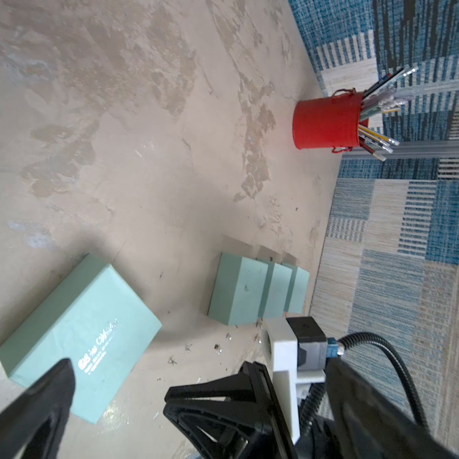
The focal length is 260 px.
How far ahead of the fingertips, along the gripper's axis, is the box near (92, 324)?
I'd say 3.0 inches.
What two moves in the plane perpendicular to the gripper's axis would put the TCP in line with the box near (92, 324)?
It's 3.2 inches left and 2.5 inches down in the gripper's frame.
